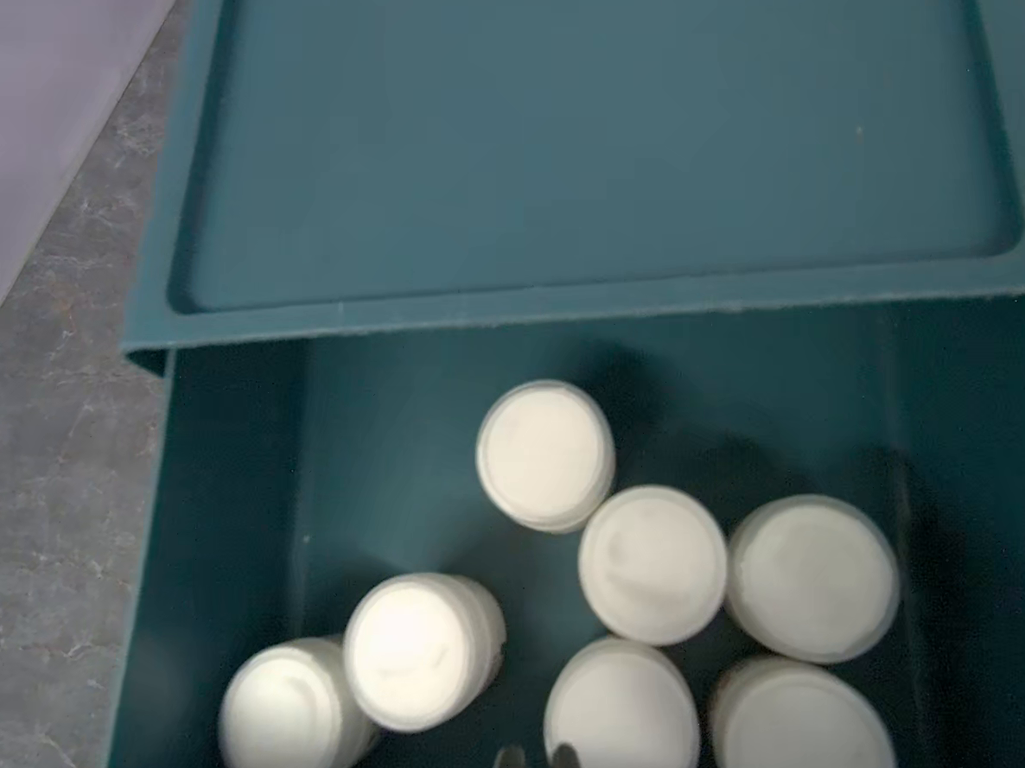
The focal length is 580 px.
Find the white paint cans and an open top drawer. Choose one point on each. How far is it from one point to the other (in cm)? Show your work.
White paint cans: at (650, 566), depth ≈ 12.9 cm
Open top drawer: at (232, 534), depth ≈ 15.1 cm
Offset across the image ≈ 10.4 cm
Depth offset = 15.1 - 12.9 = 2.2 cm
Straight-line distance = √(offset across the image² + depth offset²) = √(10.4² + 2.2²) = 10.6 cm
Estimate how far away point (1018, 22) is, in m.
0.108
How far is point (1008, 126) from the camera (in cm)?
10.2
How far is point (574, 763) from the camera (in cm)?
9.3
